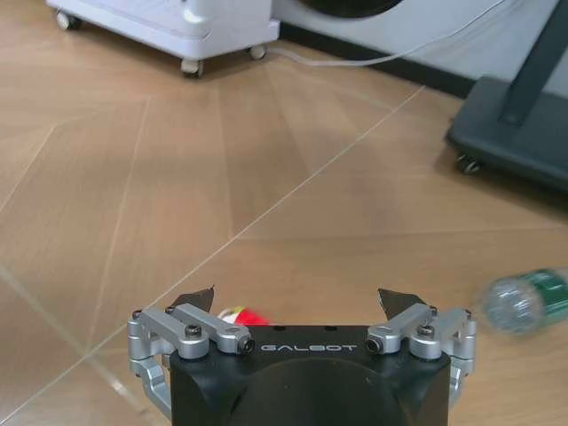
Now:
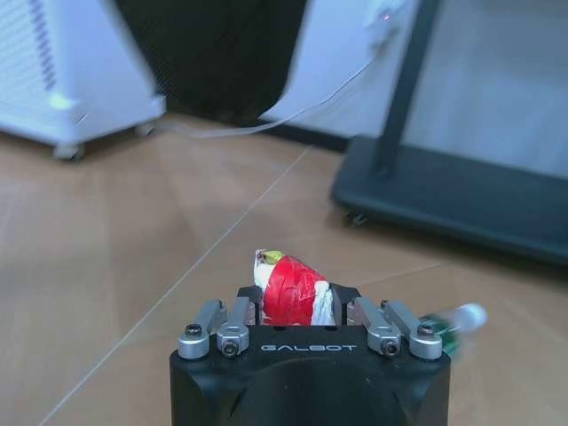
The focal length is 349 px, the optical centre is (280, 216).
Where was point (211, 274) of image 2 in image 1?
[315, 195]
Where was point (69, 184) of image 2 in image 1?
[191, 98]
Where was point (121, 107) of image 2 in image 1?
[241, 27]
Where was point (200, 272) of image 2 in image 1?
[305, 191]
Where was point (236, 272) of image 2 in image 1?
[339, 197]
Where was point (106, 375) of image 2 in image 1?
[223, 261]
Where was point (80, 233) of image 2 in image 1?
[201, 142]
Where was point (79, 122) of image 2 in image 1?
[205, 38]
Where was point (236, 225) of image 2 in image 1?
[341, 155]
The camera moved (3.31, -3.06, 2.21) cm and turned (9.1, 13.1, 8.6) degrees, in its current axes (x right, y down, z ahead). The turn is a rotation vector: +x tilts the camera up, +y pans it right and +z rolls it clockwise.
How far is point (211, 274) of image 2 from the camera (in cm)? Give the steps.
Match in image 1: (315, 195)
Lens distortion: small
Without the rotation = (315, 195) rotated by (-9.1, -13.1, -8.6) degrees = (236, 252)
Disparity in x = 236 - 211 = 25 px
Pixels from centre = 236 - 280 = -44 px
Depth = (focal length * move right - pixels from centre * move ahead) / disparity = (349 * 3.31 - (-44) * 2.21) / 25 = (1155.19 - (-97.24)) / 25 = 1252.43 / 25 = 50.1 cm
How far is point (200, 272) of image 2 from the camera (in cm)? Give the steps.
Match in image 1: (305, 191)
Lens distortion: small
Without the rotation = (305, 191) rotated by (-9.1, -13.1, -8.6) degrees = (225, 249)
Disparity in x = 225 - 200 = 25 px
Pixels from centre = 225 - 280 = -55 px
Depth = (focal length * move right - pixels from centre * move ahead) / disparity = (349 * 3.31 - (-55) * 2.21) / 25 = (1155.19 - (-121.55)) / 25 = 1276.74 / 25 = 51.1 cm
